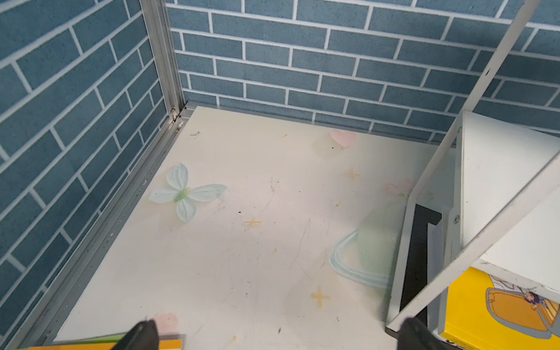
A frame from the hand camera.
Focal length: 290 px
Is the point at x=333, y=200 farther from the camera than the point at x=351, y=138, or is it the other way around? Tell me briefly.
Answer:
That's the point at x=351, y=138.
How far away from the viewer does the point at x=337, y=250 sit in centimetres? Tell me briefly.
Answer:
I'd say 41.6 cm.
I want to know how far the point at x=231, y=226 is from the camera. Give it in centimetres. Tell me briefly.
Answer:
It's about 43.1 cm away.
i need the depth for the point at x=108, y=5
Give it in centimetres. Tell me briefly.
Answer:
I'd say 41.7 cm.
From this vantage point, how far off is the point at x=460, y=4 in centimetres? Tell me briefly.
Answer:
About 42.8 cm from the camera.
